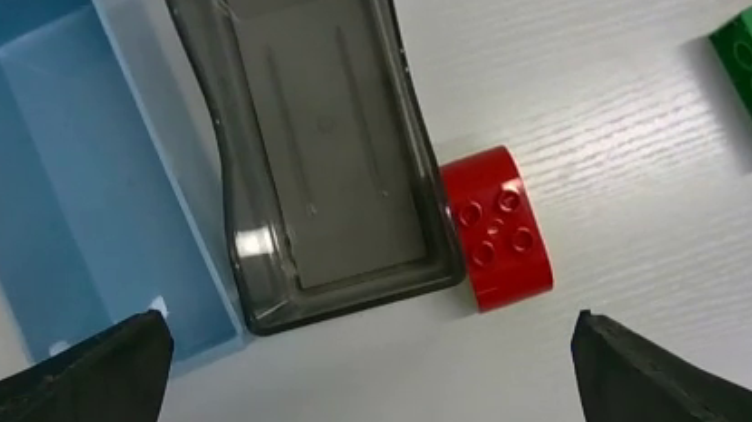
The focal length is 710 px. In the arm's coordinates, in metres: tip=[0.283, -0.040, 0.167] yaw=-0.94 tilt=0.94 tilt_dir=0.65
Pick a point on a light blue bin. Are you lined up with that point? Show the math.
Light blue bin: at (37, 66)
Spot straight below the gripper: (397, 307)
Offset right in the picture ≈ -0.159 m
Offset up in the picture ≈ 0.108 m
Picture right, in the arm's axes = (cos(yaw), sin(yaw)) = (cos(-0.94), sin(-0.94)) = (0.590, -0.808)
Picture up, in the arm's axes = (-sin(yaw), cos(yaw)) = (0.808, 0.590)
Move = offset right × picture right + offset up × picture up = -0.159 × (0.590, -0.808) + 0.108 × (0.808, 0.590) = (-0.007, 0.192) m
New position = tip + move = (0.283, -0.040) + (-0.007, 0.192) = (0.276, 0.152) m
Length of the move = √((-0.007)² + 0.192²) = 0.192 m
Lined up (within 0.02 m)? 0.192 ≥ 0.02, so no
